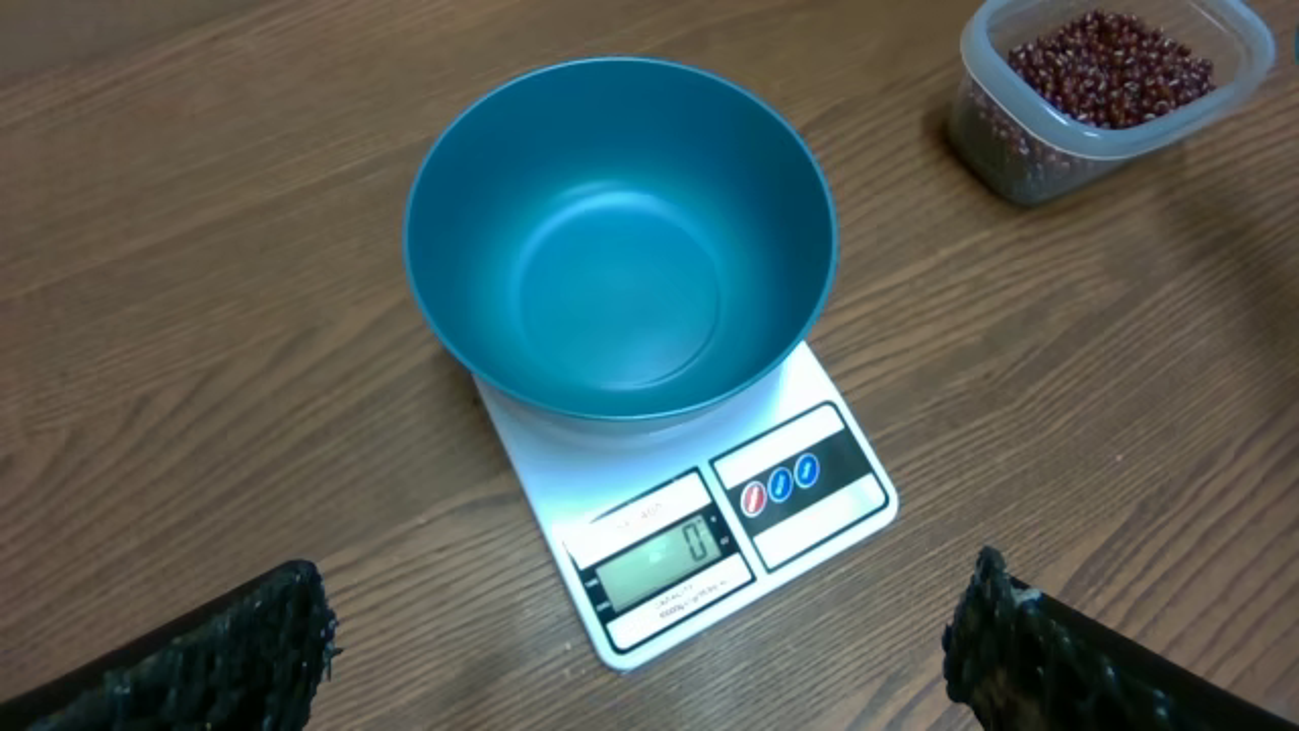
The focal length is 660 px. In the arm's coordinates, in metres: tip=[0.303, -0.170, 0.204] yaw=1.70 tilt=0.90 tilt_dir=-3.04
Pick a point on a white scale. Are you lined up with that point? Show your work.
White scale: at (697, 508)
Where the gripper would land if it went straight down: (627, 652)
Offset right in the image ≈ 0.029 m
Offset up in the image ≈ 0.059 m
Image right, in the arm's axes = (cos(yaw), sin(yaw)) = (cos(1.70), sin(1.70)) = (-0.129, 0.992)
Image up, in the arm's axes = (-sin(yaw), cos(yaw)) = (-0.992, -0.129)
Move = offset right · image right + offset up · image up = 0.029 · (-0.129, 0.992) + 0.059 · (-0.992, -0.129) = (-0.062, 0.021) m
New position = tip + move = (0.303, -0.170) + (-0.062, 0.021) = (0.241, -0.149) m
Length of the move = √((-0.062)² + 0.021²) = 0.065 m
Lined up (within 0.02 m)? 0.065 ≥ 0.02, so no
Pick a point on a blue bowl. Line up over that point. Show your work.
Blue bowl: at (624, 234)
Where the gripper would land if it went straight down: (627, 652)
Offset right in the image ≈ -0.007 m
Offset up in the image ≈ 0.186 m
Image right, in the arm's axes = (cos(yaw), sin(yaw)) = (cos(1.70), sin(1.70)) = (-0.129, 0.992)
Image up, in the arm's axes = (-sin(yaw), cos(yaw)) = (-0.992, -0.129)
Move = offset right · image right + offset up · image up = -0.007 · (-0.129, 0.992) + 0.186 · (-0.992, -0.129) = (-0.184, -0.031) m
New position = tip + move = (0.303, -0.170) + (-0.184, -0.031) = (0.119, -0.201) m
Length of the move = √((-0.184)² + (-0.031)²) = 0.187 m
Already lined up (within 0.02 m)? 0.187 ≥ 0.02, so no
